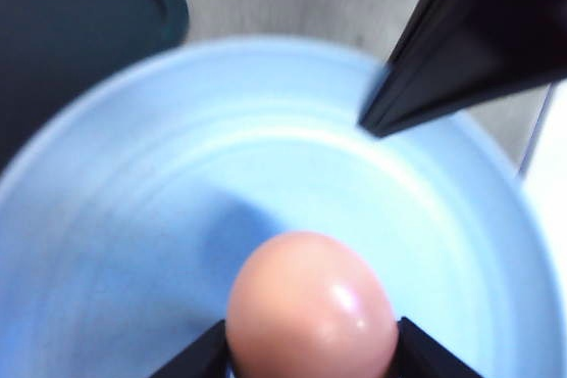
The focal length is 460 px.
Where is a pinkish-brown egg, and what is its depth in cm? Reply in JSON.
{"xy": [313, 334], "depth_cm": 9.8}
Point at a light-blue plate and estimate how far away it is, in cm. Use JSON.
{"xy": [125, 219], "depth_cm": 17.1}
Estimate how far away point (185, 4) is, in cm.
26.7
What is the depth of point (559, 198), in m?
0.29
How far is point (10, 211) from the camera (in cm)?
15.4
